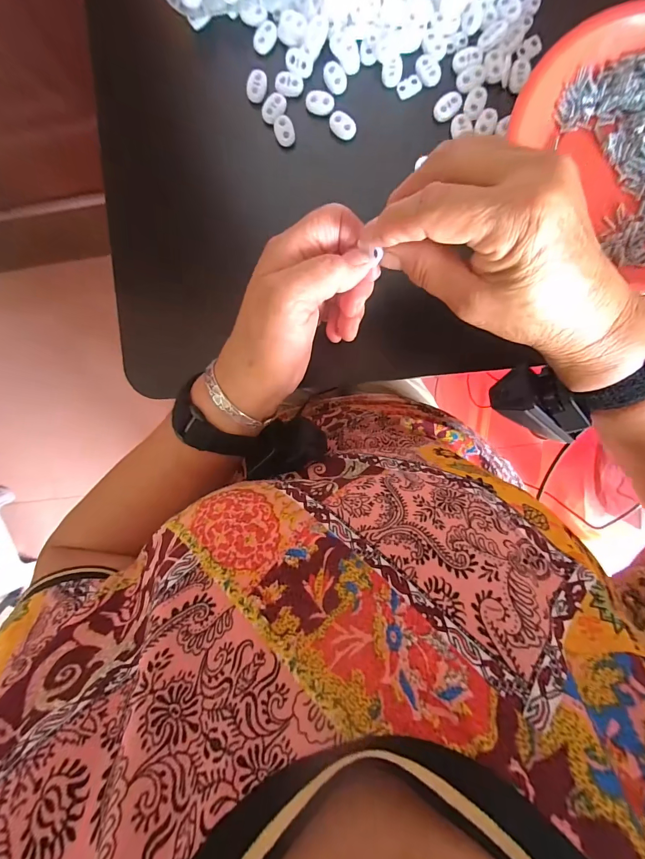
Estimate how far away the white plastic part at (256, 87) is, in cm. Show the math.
Edge pixels: (256, 69), (256, 104)
Physical size ≈ 2.9 cm
Size in pixels = 104 - 69 = 35 px
Focal length ≈ 360 px
Distance = focal length * physical size / size in pixels = 360 * 2.9 / 35 = 29.8 cm
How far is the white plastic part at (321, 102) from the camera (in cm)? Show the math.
Edge pixels: (305, 103), (334, 103)
Physical size ≈ 2.3 cm
Size in pixels = 334 - 305 = 29 px
Distance = focal length * physical size / size in pixels = 360 * 2.3 / 29 = 28.6 cm
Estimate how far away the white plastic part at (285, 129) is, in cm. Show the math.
Edge pixels: (280, 115), (288, 148)
Physical size ≈ 2.7 cm
Size in pixels = sqrt((288 - 280)^2 + (148 - 115)^2) = 34 px
Distance = focal length * physical size / size in pixels = 360 * 2.7 / 34 = 28.6 cm
